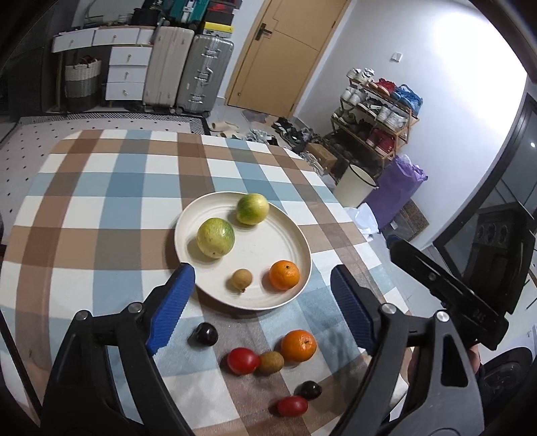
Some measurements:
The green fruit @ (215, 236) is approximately 4.9 centimetres in width.
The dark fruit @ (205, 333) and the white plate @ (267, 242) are 17.7 centimetres apart.
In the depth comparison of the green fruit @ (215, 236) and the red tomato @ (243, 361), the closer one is the red tomato.
